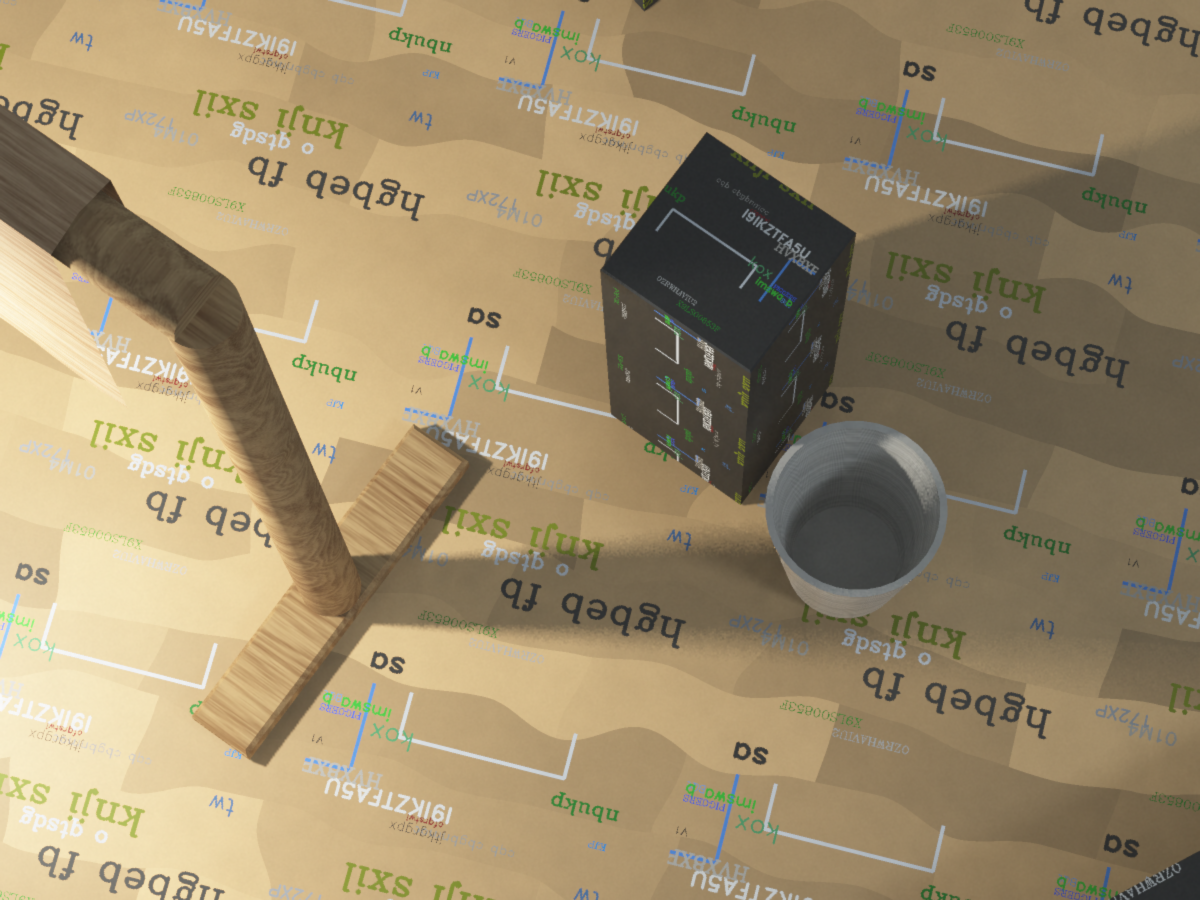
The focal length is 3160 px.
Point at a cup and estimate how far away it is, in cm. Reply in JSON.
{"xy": [854, 515], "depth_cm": 137.7}
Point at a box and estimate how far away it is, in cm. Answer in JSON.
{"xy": [724, 316], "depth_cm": 119.8}
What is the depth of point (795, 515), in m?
1.354
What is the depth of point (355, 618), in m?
1.372
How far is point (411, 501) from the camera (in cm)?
137.6
